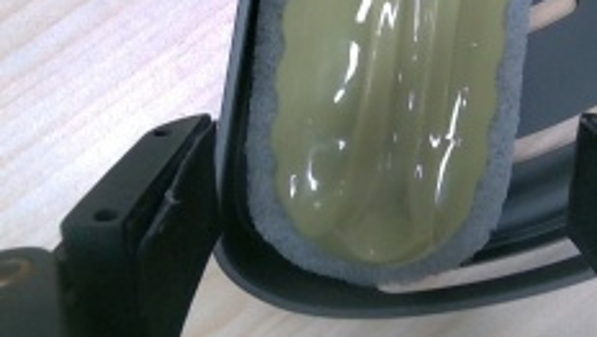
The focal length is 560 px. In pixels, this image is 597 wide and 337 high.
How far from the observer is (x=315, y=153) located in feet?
0.489

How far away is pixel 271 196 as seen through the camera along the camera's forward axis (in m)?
0.166

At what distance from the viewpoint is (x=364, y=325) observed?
0.657 feet

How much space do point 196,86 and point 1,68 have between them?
0.064 m

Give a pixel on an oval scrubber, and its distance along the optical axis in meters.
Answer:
(394,52), 0.138 meters

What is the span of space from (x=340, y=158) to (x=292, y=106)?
0.067 feet

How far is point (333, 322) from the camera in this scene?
0.200 meters

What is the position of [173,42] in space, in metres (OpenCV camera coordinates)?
(-0.041, -0.042, 0.185)

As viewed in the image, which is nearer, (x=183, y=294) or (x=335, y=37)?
(x=183, y=294)

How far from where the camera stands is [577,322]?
198 mm

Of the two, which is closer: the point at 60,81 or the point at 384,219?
the point at 384,219

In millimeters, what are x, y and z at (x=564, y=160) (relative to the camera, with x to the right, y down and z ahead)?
(92, -3, 186)

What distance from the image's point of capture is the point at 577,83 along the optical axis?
181mm

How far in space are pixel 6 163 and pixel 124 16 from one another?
0.209ft

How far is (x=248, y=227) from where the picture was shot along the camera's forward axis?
0.582 ft

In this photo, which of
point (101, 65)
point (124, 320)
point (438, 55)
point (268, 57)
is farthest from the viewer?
point (101, 65)

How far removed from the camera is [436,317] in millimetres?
199

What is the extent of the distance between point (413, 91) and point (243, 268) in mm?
67
